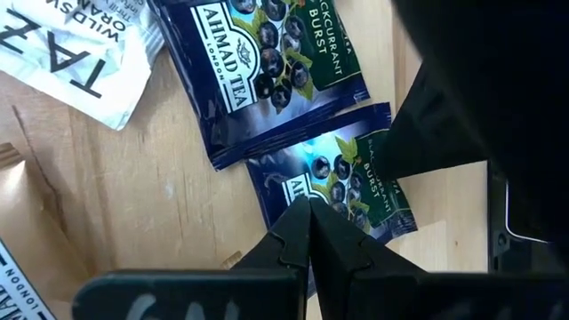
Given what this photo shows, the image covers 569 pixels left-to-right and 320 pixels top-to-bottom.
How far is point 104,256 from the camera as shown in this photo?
0.270ft

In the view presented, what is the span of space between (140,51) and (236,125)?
3.4 centimetres

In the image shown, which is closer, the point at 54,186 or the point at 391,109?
the point at 54,186

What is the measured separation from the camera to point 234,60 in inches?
3.52

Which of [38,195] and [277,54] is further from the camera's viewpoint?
[277,54]

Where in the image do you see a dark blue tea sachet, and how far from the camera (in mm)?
[342, 181], 113 mm

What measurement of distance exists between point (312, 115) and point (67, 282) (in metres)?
0.088

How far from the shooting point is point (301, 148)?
4.16 inches

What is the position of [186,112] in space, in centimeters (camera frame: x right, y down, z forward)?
(-3.1, -1.6, 9.0)

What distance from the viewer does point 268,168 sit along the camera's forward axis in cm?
10.1

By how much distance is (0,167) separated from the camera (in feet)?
0.214

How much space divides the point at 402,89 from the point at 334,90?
45 mm

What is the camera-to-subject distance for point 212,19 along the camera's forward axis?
0.278 ft

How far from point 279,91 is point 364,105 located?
3.9 centimetres

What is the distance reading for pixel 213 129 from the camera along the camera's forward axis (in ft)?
0.295

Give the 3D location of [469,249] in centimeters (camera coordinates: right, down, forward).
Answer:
(11.8, 5.6, 18.4)

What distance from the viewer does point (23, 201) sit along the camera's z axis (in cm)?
6.8

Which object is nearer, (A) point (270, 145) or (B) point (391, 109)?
(A) point (270, 145)
